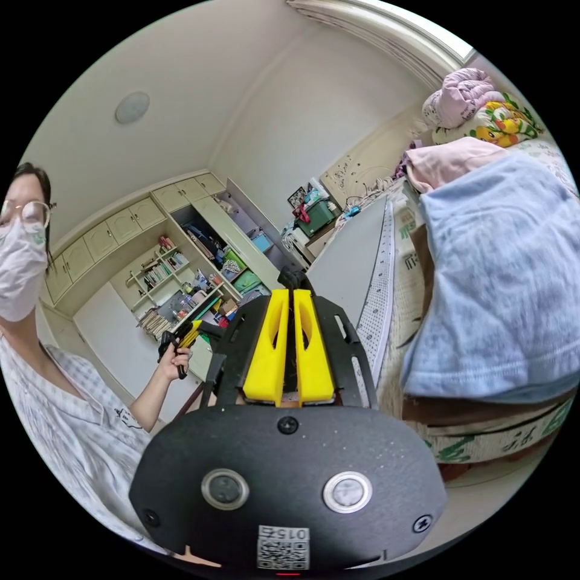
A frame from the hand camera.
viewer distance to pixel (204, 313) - 238.1 centimeters.
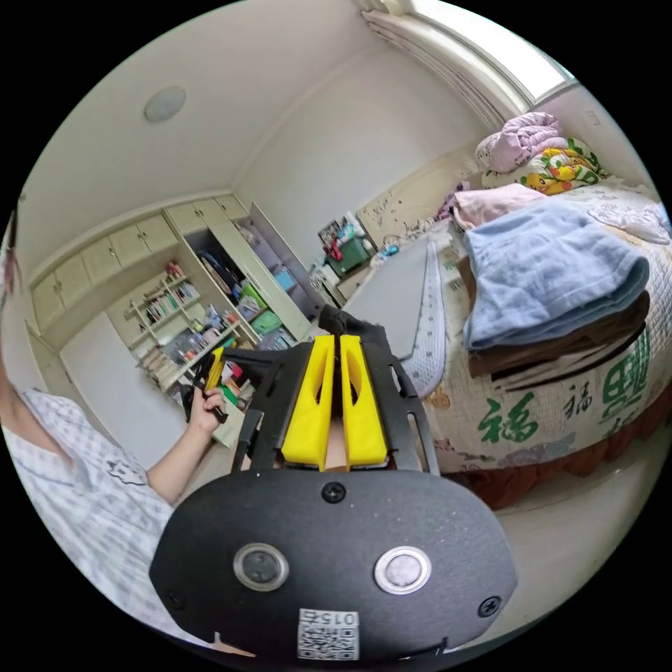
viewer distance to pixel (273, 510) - 3.8 centimeters.
